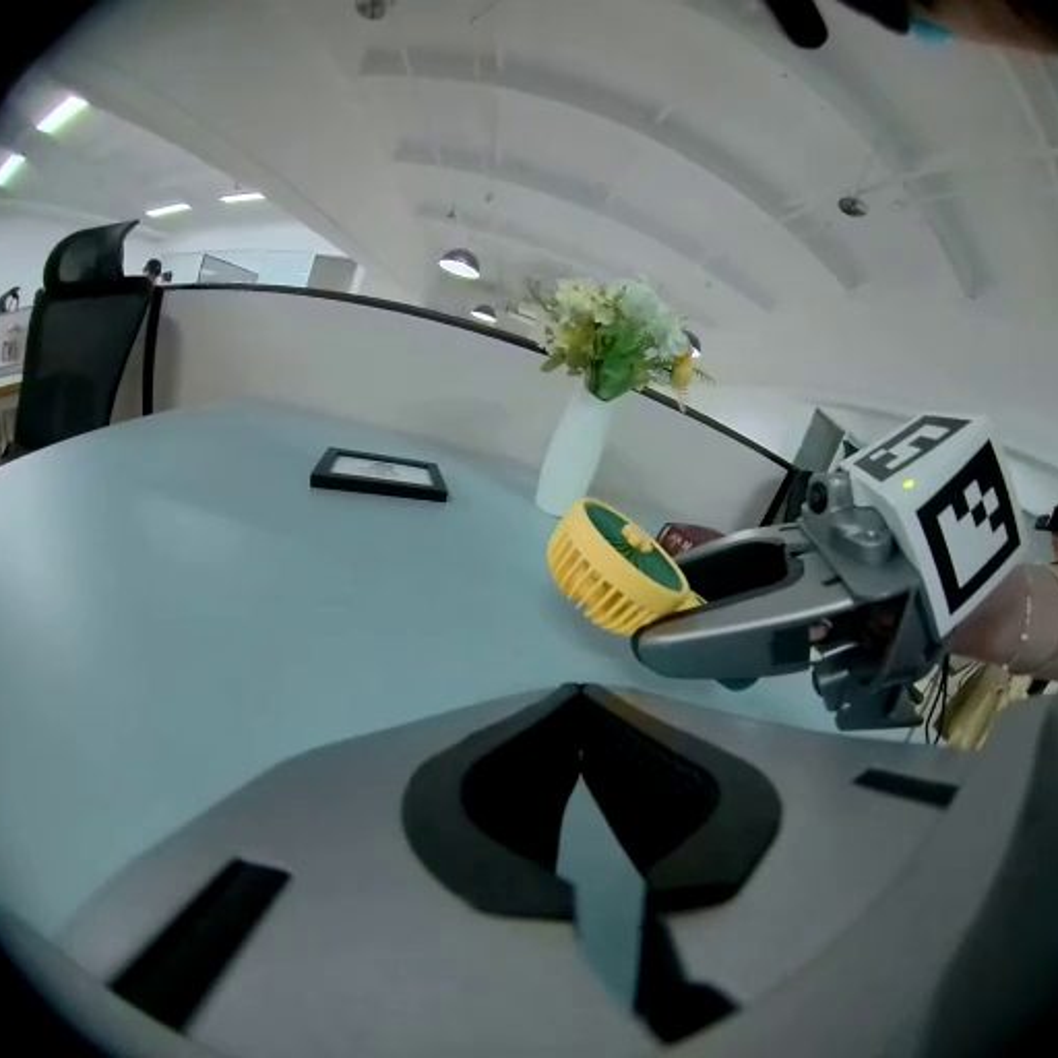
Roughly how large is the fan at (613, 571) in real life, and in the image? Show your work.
Physical span ≈ 6.7 cm
Endpoints: (560, 518), (661, 619)
Span in pixels = sqrt((661 - 560)^2 + (619 - 518)^2) = 143 px
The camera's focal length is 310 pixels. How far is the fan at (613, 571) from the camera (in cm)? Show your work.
Distance = focal length * physical span / span in pixels = 310 * 6.7 / 143 = 14.5 cm
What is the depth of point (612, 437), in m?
0.682
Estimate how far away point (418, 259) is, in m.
3.675
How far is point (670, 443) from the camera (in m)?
0.714
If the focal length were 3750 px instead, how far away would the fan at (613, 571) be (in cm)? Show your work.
Distance = focal length * physical span / span in pixels = 3750 * 6.7 / 143 = 175.7 cm
